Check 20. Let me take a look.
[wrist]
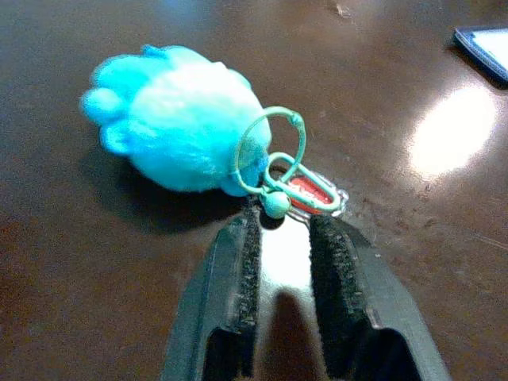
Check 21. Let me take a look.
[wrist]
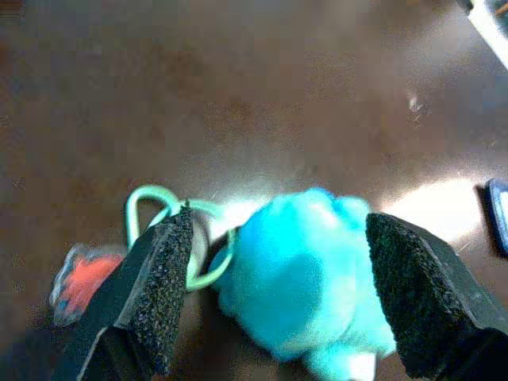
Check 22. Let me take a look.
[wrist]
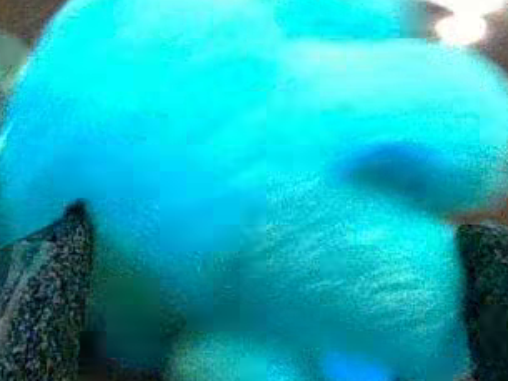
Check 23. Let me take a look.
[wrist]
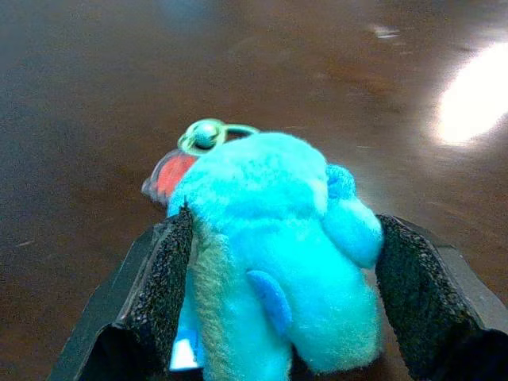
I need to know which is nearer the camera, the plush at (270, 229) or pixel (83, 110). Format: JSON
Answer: {"value": "plush at (270, 229)"}
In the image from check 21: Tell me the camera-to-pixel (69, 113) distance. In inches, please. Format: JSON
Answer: {"value_in": 5.7}
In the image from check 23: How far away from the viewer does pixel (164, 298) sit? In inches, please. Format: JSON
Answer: {"value_in": 3.0}
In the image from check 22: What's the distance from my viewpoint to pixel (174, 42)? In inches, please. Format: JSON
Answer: {"value_in": 4.0}
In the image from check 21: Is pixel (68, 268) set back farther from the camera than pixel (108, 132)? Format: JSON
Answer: {"value": false}
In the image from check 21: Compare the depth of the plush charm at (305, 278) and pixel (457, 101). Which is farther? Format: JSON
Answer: {"value": "pixel (457, 101)"}
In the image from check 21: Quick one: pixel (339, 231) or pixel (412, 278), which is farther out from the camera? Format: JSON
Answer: {"value": "pixel (339, 231)"}
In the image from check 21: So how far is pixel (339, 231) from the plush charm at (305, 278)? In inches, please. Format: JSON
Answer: {"value_in": 0.9}
